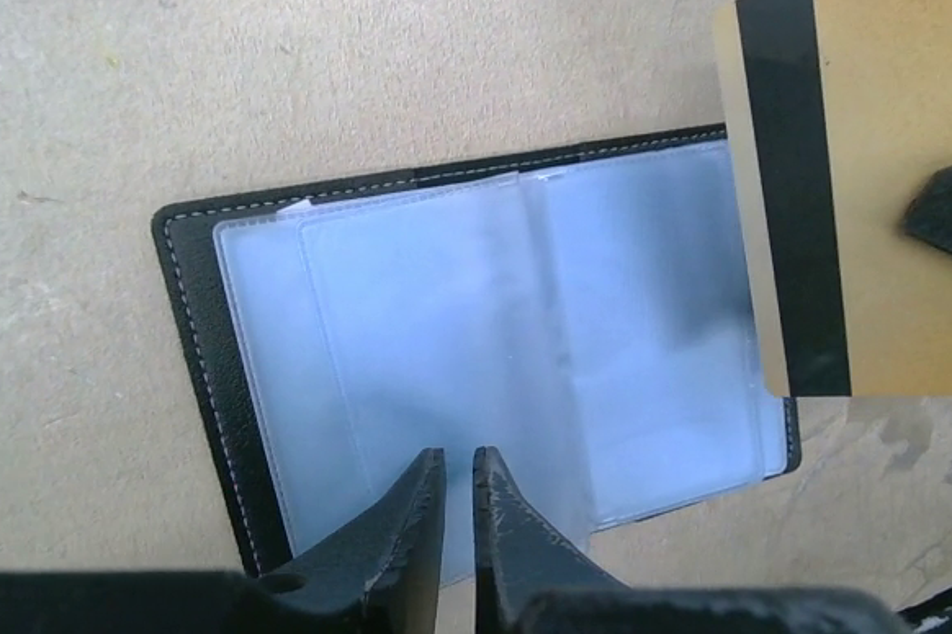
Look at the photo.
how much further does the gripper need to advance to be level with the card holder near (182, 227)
~30 millimetres
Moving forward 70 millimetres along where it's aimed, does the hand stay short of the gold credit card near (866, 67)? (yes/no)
No
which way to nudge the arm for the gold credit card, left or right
Right
